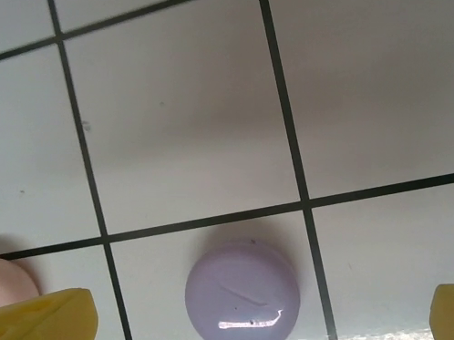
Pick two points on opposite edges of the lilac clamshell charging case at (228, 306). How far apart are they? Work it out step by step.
True size ≈ 5.0 cm
Endpoints: (192, 323), (295, 275)
Apparent size = √((295 - 192)² + (323 - 275)²) = 114 px
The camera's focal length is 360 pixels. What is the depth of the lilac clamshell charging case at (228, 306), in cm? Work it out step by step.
Depth = focal length · true size / apparent size = 360 · 5.0 / 114 = 15.8 cm
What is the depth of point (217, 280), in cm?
15.2
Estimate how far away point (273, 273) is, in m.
0.150
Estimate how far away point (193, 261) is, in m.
0.169
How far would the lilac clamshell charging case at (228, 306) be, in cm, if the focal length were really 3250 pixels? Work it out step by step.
Depth = focal length · true size / apparent size = 3250 · 5.0 / 114 = 142.5 cm
